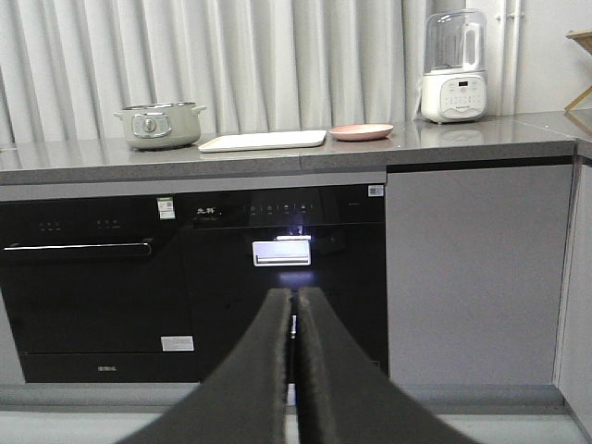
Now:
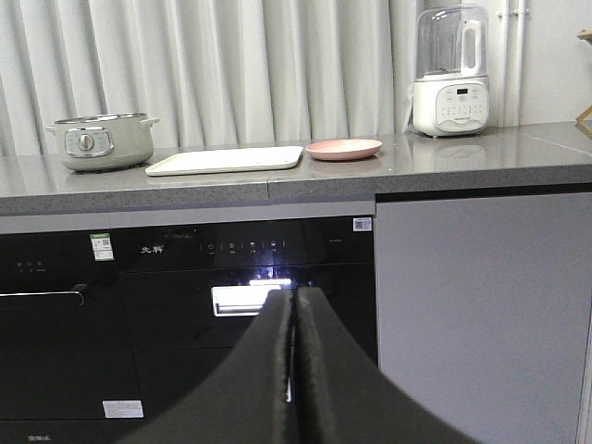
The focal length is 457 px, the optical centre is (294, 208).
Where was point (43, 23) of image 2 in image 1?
[104, 25]
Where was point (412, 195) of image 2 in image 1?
[416, 167]
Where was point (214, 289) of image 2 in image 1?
[254, 243]
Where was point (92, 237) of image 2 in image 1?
[159, 200]
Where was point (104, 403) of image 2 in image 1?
[162, 339]
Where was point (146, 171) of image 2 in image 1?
[199, 148]
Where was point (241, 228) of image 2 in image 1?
[278, 193]
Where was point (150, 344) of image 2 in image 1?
[201, 289]
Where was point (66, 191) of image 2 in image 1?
[138, 162]
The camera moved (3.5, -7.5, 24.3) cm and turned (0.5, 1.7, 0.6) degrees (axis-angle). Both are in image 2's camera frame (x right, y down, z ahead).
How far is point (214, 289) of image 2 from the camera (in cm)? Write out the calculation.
Match in image 1: (254, 243)
Lens distortion: small
Without the rotation = (254, 243) rotated by (-0.5, -1.7, -0.6) degrees = (241, 248)
Disparity in y = 248 - 289 = -41 px
Pixels from centre = 248 - 208 = 40 px
Depth = (focal length × move down - pixels from centre × move ahead) / disparity = (457 × (-7.5) - 40 × 24.3) / (-41) = (-3427.5 - 972) / (-41) = -4399.5 / (-41) = 107.3 cm
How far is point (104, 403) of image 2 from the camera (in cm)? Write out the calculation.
Match in image 1: (162, 339)
Lens distortion: small
Without the rotation = (162, 339) rotated by (-0.5, -1.7, -0.6) degrees = (148, 346)
Disparity in y = 346 - 403 = -57 px
Pixels from centre = 346 - 208 = 138 px
Depth = (focal length × move down - pixels from centre × move ahead) / disparity = (457 × (-7.5) - 138 × 24.3) / (-57) = (-3427.5 - 3353.4) / (-57) = -6780.9 / (-57) = 119.0 cm
